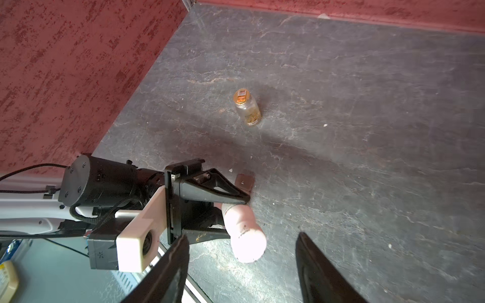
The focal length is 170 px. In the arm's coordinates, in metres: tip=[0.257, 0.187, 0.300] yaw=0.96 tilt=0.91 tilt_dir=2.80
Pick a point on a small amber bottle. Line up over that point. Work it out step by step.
Small amber bottle: at (246, 105)
Spot straight below the gripper: (262, 235)
Error right in the picture ≈ -0.047 m
Error up in the picture ≈ 0.229 m
Picture right, in the arm's axes = (cos(yaw), sin(yaw)) = (cos(0.96), sin(0.96)) = (0.574, 0.819)
Picture up, in the arm's axes = (-sin(yaw), cos(yaw)) = (-0.819, 0.574)
Move = error right * picture right + error up * picture up = -0.047 * (0.574, 0.819) + 0.229 * (-0.819, 0.574) = (-0.215, 0.093) m
Goal = tip + move = (0.257, 0.187) + (-0.215, 0.093) = (0.042, 0.280) m
Length of the move = sqrt((-0.215)^2 + 0.093^2) = 0.234 m
Lined up to begin with (within 0.02 m)? 0.234 >= 0.02, so no
